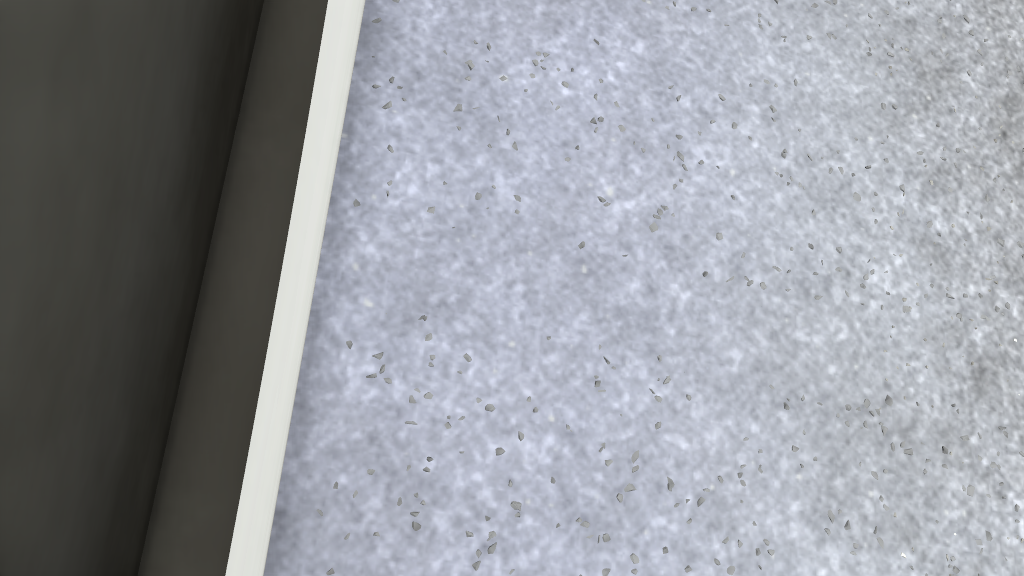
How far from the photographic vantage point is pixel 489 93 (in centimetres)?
98.4

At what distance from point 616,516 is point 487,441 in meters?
0.142

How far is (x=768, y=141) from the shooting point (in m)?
1.056

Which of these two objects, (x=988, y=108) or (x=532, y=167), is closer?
(x=532, y=167)

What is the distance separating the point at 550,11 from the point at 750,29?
24.8 cm

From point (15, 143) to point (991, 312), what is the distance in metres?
1.045

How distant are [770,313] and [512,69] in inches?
14.97

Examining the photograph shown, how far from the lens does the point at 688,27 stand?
1076 millimetres

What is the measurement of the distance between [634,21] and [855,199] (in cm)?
32.4

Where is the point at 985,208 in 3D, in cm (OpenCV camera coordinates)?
(56.4, -9.5, 110.6)

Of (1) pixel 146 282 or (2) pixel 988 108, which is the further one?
(2) pixel 988 108

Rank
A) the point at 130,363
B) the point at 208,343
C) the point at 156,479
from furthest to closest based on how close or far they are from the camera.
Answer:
the point at 208,343, the point at 156,479, the point at 130,363

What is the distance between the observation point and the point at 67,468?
17.69 inches

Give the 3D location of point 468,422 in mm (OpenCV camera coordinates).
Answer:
(-41, 126, 872)

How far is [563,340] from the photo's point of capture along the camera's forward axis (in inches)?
36.25

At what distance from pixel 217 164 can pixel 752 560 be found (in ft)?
2.043

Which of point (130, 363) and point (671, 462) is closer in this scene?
point (130, 363)

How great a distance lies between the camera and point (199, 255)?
0.798 m

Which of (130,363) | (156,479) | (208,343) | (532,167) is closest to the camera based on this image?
(130,363)

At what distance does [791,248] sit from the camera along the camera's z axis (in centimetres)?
101.9

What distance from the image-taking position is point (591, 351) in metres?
0.925

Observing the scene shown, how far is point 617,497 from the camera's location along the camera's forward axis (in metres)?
0.885

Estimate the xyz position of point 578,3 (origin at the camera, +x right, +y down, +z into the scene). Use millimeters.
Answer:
(75, -321, 1047)
